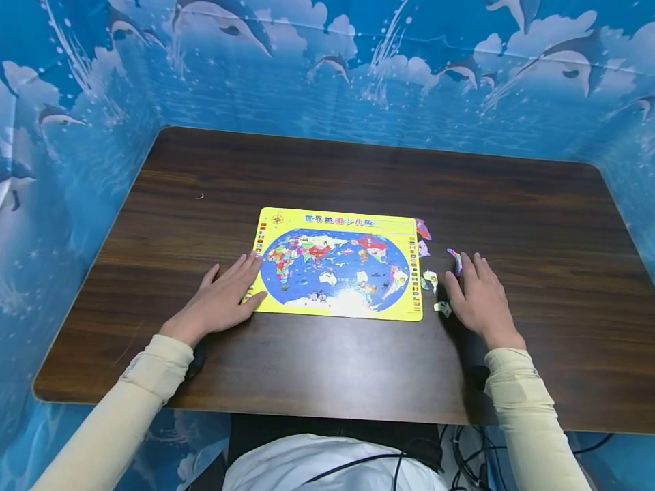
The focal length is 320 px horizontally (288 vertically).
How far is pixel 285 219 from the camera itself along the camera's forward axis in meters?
0.61

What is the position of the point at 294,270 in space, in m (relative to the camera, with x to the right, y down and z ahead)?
(-0.056, 0.048, 0.560)

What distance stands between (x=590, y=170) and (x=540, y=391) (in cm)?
62.4

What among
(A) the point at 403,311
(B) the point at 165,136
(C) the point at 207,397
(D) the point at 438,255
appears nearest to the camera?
(C) the point at 207,397

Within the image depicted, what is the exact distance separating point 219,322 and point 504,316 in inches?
15.53

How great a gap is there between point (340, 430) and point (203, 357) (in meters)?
0.26

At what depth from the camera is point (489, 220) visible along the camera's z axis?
64.7 cm

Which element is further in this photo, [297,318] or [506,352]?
[297,318]

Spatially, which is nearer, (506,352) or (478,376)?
(506,352)

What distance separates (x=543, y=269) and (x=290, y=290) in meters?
0.46

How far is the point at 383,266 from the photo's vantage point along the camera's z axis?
1.868ft

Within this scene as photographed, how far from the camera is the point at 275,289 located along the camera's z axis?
539mm

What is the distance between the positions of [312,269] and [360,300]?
0.10 meters

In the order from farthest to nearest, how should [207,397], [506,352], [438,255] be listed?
1. [438,255]
2. [207,397]
3. [506,352]

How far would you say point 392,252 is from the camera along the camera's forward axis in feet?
1.91

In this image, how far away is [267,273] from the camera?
55.3cm

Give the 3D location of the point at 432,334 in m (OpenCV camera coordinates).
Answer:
(0.170, 0.160, 0.513)

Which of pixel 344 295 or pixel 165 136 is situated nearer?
pixel 344 295

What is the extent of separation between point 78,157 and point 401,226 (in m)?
0.55

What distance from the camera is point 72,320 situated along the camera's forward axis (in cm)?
51.3

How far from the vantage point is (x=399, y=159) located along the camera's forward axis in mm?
728

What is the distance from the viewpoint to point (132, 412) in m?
0.34

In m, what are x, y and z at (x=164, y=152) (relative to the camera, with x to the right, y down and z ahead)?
(-0.346, -0.220, 0.700)
